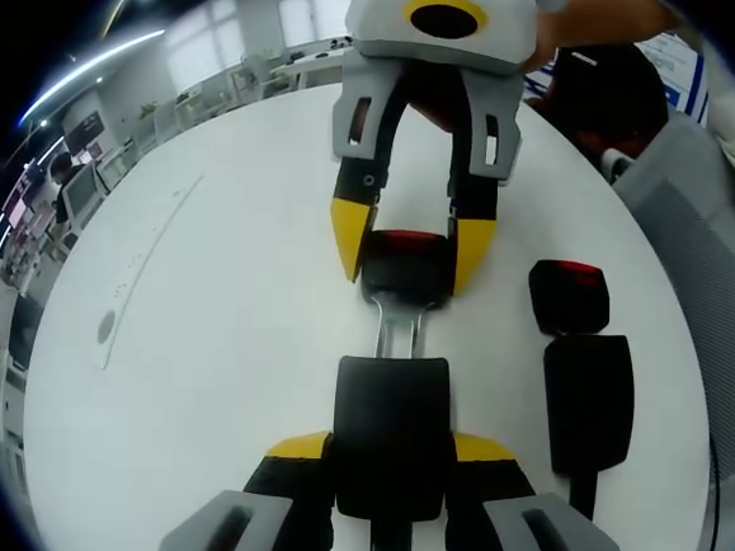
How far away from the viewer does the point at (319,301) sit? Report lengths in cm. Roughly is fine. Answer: 16
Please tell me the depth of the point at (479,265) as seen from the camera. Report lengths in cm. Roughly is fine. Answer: 17
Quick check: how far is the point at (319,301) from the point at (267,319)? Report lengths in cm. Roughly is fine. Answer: 3
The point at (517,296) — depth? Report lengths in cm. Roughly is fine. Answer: 15
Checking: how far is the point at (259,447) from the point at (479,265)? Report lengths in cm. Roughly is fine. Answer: 17
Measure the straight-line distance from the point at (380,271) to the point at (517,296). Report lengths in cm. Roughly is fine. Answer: 9
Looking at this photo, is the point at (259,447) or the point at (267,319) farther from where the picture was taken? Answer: point at (267,319)
